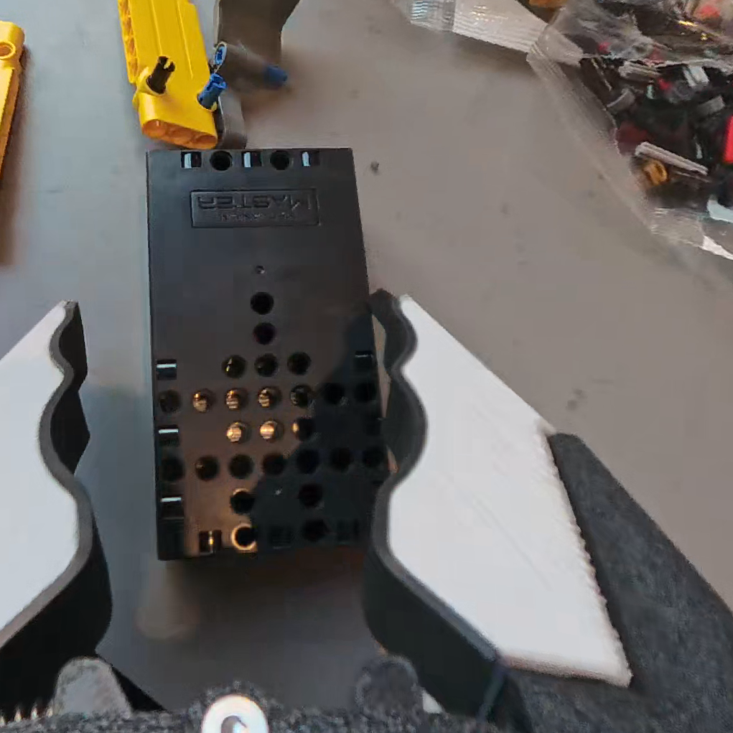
Comparing how far the surface at column 181, row 465 and the surface at column 389, row 136 are from the camera, the farther is the surface at column 389, row 136.
In the comparison between the surface at column 47, row 286 and the surface at column 608, row 176, the closer to the camera is the surface at column 47, row 286.
Of the surface at column 55, row 24 and the surface at column 357, row 520, the one sitting further away is the surface at column 55, row 24.
The surface at column 103, row 299 lies at roughly 6 inches from the camera.
